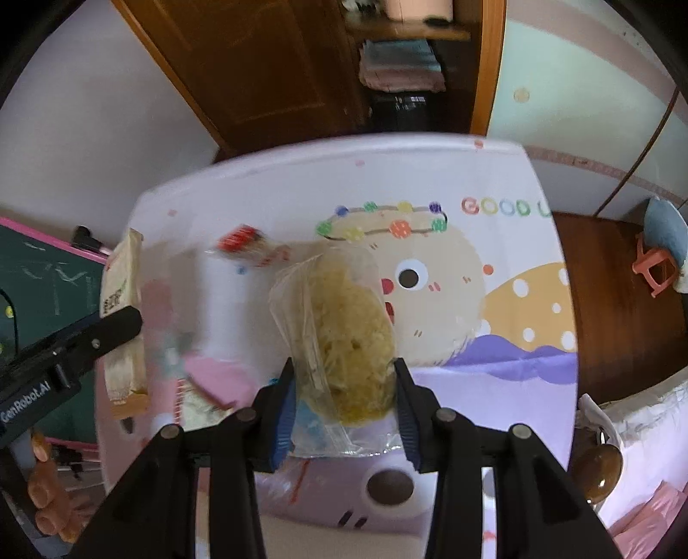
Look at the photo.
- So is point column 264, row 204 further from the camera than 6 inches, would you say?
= yes
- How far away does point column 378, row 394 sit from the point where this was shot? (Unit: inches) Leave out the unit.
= 4.1
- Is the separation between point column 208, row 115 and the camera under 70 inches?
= yes
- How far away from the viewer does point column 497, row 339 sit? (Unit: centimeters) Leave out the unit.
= 19.4
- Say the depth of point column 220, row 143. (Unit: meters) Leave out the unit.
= 1.269
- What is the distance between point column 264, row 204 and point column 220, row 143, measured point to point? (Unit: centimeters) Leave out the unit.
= 143.7
